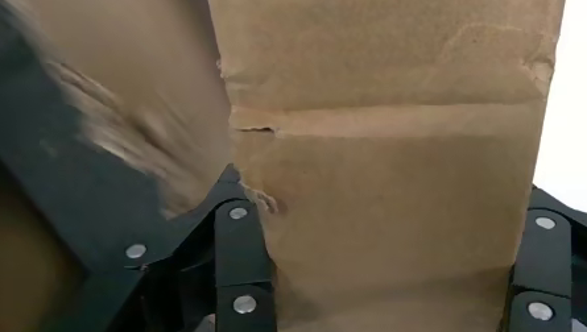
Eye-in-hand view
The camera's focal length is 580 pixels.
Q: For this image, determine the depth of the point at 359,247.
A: ~11.0 centimeters
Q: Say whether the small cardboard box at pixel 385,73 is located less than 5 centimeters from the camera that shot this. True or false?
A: false
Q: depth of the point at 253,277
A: ~10.7 centimeters
